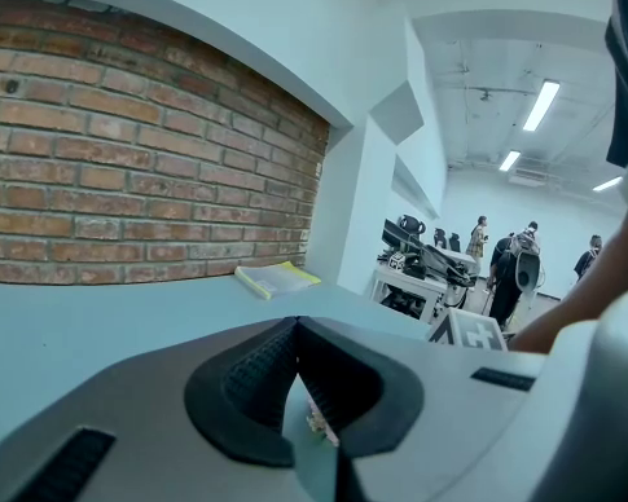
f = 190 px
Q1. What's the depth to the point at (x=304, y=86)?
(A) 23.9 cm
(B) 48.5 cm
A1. B

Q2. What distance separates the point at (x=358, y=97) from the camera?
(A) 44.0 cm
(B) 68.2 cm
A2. B

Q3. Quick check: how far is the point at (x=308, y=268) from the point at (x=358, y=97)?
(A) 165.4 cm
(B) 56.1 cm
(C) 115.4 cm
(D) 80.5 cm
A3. D

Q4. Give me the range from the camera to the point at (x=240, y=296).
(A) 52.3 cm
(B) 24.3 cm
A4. A

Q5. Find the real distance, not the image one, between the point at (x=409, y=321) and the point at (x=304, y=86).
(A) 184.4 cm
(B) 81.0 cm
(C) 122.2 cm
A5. B

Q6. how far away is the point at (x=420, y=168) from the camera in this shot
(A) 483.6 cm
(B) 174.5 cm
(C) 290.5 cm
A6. B

